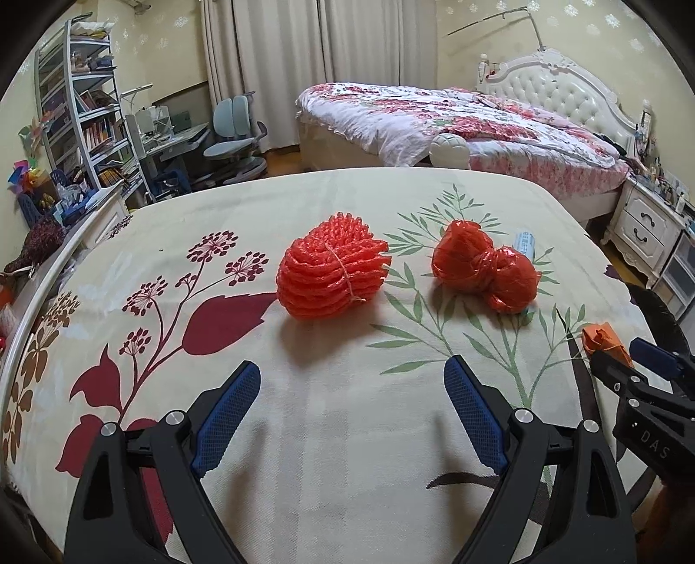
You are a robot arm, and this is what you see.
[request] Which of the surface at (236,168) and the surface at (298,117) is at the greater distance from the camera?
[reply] The surface at (236,168).
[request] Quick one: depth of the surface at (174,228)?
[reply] 0.28 m.
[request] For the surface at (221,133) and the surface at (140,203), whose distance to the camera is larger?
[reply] The surface at (221,133).
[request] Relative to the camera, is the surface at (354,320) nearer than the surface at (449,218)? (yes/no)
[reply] Yes.
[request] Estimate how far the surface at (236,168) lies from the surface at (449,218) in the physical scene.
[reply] 2.40 m.
